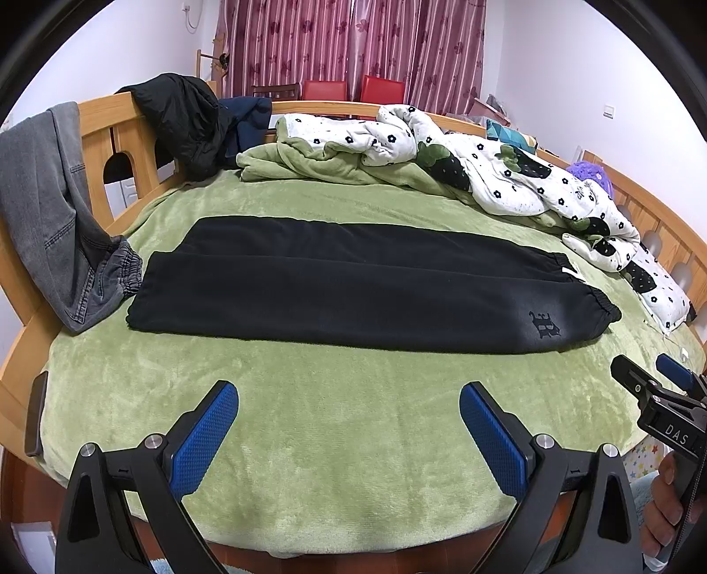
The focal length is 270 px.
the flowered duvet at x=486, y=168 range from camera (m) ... 0.727
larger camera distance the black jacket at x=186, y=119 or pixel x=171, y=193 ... pixel x=171, y=193
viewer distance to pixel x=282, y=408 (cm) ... 26.9
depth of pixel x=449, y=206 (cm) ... 73.4
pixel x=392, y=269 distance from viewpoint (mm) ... 428
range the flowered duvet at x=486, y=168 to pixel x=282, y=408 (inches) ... 35.2
